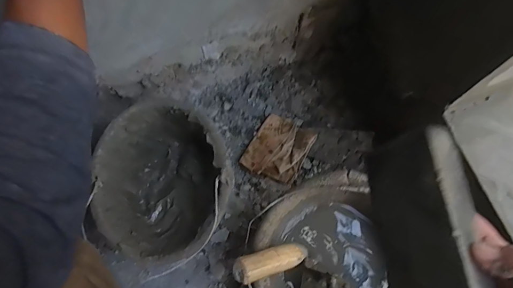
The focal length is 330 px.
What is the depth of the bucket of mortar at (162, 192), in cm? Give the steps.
Opposite edges: (158, 99), (158, 265)
True size ≈ 27.8 cm
Apparent size = 265 − 99 = 166 px
Distance from the camera = focal length × true size ÷ apparent size = 330 × 27.8 ÷ 166 = 55.3 cm
